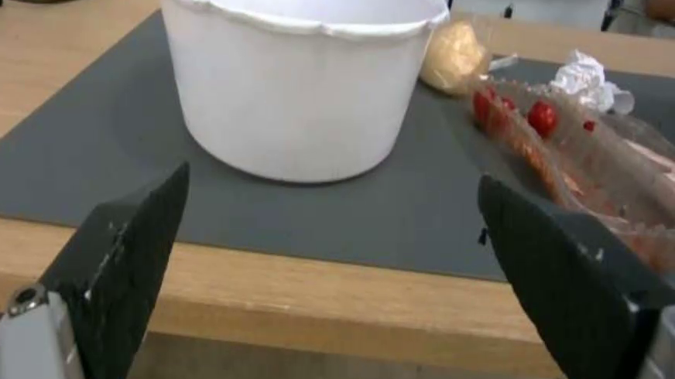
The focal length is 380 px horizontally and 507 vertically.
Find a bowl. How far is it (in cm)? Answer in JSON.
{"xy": [296, 61], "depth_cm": 22.0}
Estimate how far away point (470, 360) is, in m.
0.210
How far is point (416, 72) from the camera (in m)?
0.281
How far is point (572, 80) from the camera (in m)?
0.415
